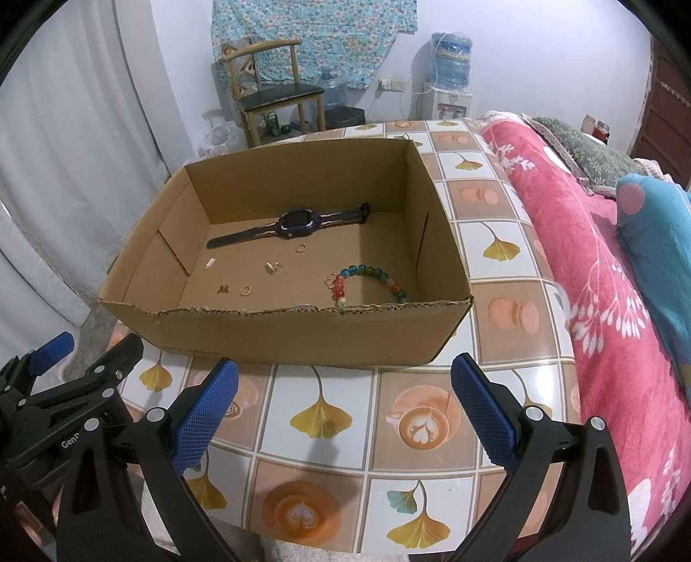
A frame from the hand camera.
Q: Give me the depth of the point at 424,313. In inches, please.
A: Depth: 5.7 in.
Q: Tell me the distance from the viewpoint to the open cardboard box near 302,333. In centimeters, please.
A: It's roughly 17.0 cm from the lens.
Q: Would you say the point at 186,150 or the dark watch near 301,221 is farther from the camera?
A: The point at 186,150 is the farther one.
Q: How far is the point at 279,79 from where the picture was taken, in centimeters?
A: It's roughly 133.0 cm from the lens.
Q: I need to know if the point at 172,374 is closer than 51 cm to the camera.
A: yes
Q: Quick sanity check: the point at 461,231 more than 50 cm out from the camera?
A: no
